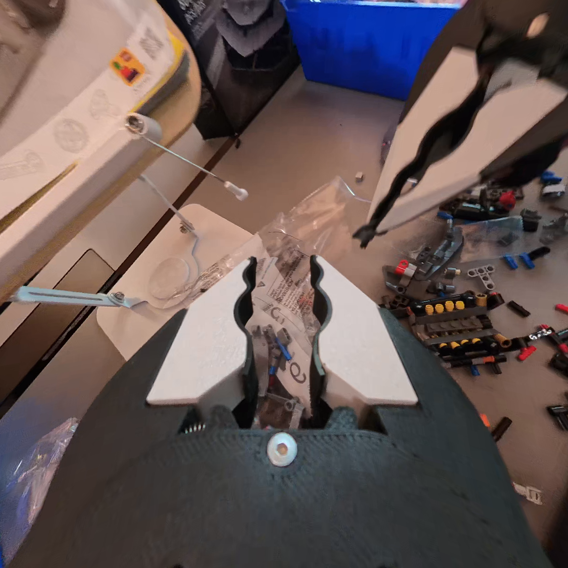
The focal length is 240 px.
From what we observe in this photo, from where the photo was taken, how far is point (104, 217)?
43.6cm

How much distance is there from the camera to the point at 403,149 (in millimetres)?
152

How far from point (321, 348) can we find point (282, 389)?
0.521 feet

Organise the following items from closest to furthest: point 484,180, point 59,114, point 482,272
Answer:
point 484,180 → point 59,114 → point 482,272

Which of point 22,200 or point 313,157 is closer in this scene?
point 22,200

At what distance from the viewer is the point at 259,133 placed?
0.40m

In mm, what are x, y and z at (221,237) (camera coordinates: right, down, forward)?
(-88, -65, 336)

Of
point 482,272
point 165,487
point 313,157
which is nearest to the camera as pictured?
point 165,487

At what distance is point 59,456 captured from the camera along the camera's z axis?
0.27 meters

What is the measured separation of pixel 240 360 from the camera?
0.07 meters

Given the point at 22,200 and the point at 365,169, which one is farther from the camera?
the point at 365,169

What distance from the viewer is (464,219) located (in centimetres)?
25.3

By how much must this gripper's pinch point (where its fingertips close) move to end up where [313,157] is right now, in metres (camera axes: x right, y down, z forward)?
(0.043, -0.168, 0.195)

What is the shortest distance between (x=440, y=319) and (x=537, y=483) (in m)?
0.13

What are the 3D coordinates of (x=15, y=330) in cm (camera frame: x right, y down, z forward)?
(-44.0, 7.7, 39.1)

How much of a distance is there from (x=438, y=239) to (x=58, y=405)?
50.6 centimetres

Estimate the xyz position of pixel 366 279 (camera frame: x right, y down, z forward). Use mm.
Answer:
(91, -5, 261)

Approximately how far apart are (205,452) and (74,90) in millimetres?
225

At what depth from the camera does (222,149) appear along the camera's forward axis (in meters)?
0.41

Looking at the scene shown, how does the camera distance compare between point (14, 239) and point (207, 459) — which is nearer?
point (207, 459)

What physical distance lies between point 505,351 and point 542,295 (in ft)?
0.21

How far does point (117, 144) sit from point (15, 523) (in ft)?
1.37

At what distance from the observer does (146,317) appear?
1.052ft

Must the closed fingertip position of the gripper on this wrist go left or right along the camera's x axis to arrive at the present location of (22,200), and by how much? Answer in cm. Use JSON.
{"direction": "left", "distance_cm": 16.6}

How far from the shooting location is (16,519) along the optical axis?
267 millimetres

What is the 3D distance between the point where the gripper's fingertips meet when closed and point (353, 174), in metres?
0.23

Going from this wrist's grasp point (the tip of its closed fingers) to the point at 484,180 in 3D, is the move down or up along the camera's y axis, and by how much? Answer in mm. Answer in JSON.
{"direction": "up", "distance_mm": 42}
